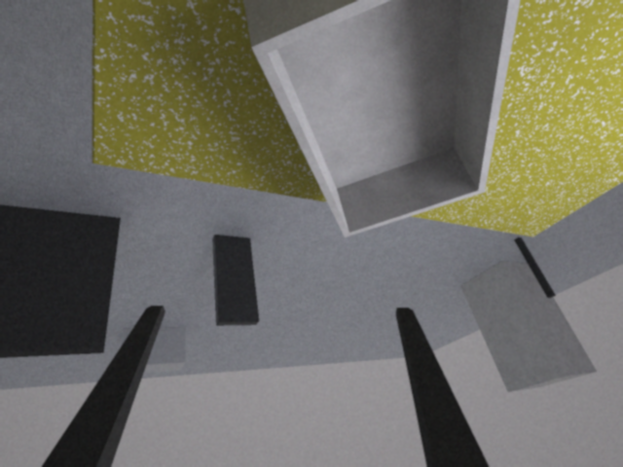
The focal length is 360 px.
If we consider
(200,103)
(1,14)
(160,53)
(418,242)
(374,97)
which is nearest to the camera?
(160,53)

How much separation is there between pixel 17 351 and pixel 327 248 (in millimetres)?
1593

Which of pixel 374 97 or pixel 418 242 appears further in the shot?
pixel 418 242

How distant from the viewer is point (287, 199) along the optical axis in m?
1.81

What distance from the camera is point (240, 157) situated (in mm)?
362

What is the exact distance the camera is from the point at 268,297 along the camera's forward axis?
9.161ft

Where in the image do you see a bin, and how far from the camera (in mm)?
[387,96], 329 mm

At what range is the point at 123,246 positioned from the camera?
1889 millimetres

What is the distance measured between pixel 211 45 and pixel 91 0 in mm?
982

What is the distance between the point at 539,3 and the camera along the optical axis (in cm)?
28.3

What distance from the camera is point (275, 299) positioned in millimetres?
2853

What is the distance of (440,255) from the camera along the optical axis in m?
2.73

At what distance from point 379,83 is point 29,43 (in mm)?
1174

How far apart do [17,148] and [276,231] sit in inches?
46.58

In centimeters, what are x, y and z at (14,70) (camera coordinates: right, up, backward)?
(-88.6, 48.6, -105.9)

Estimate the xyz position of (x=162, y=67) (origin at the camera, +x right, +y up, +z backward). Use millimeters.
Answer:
(-114, 126, -271)

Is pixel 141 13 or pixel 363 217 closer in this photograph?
pixel 141 13

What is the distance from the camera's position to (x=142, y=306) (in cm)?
252.9
